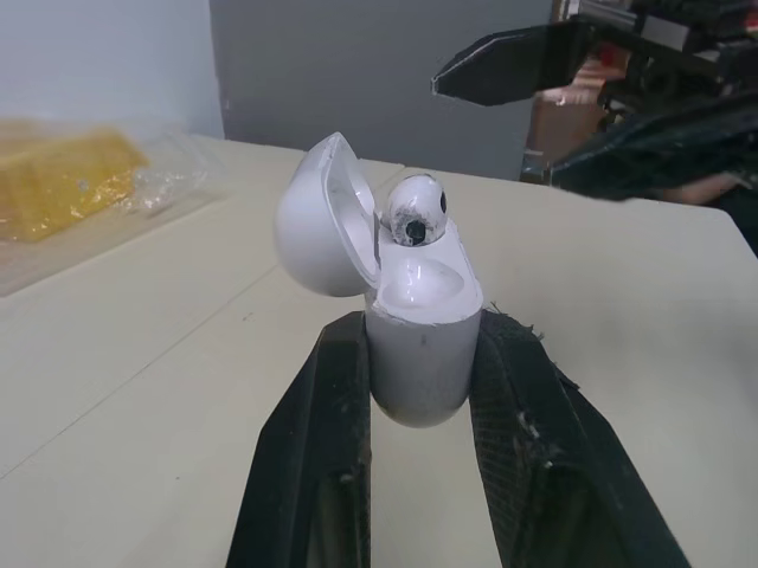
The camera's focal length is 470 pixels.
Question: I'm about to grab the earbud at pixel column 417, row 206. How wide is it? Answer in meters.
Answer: 0.011 m.

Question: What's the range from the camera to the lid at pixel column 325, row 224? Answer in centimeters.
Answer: 7.3 cm.

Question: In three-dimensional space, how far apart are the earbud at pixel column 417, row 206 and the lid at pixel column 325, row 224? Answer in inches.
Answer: 0.7 in.

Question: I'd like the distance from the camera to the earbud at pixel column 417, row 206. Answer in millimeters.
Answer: 83 mm.

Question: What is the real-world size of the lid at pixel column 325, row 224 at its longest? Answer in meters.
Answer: 0.030 m.

